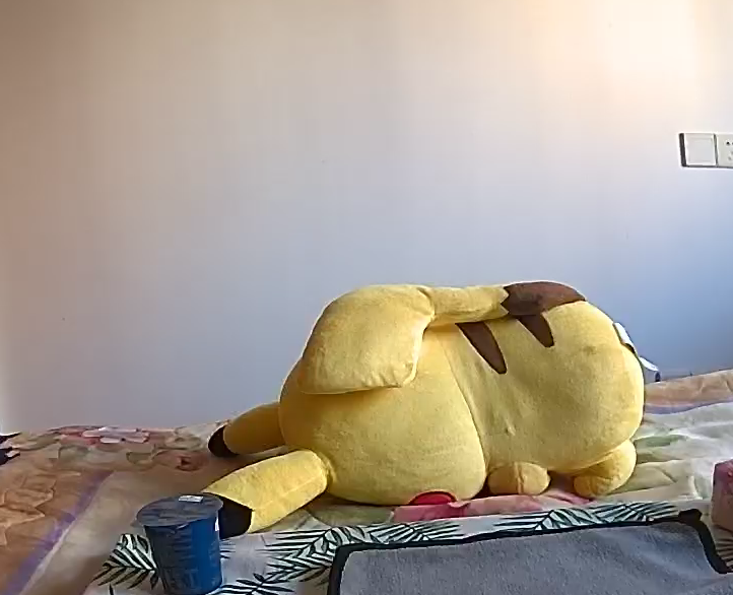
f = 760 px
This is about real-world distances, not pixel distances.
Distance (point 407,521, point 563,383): 21.5 cm
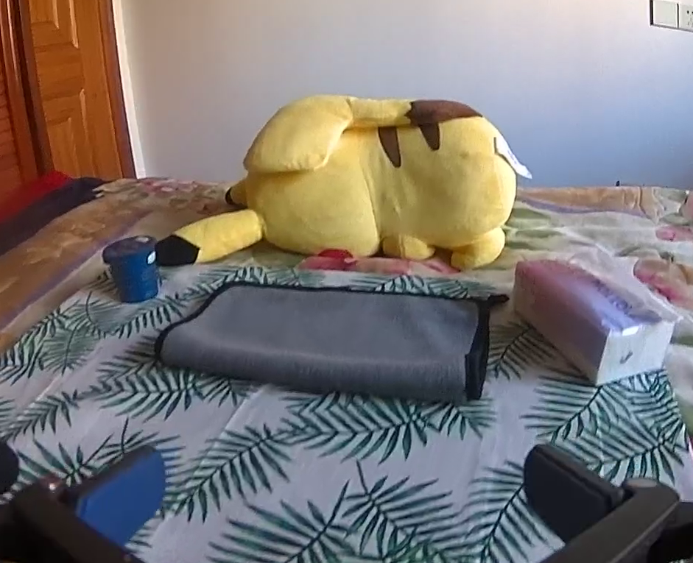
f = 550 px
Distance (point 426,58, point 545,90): 38.5 cm
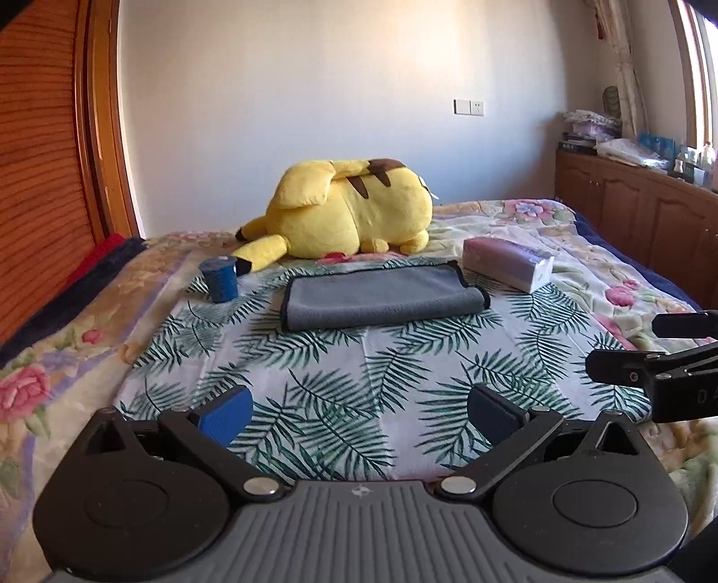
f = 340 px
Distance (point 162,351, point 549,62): 226.6 cm
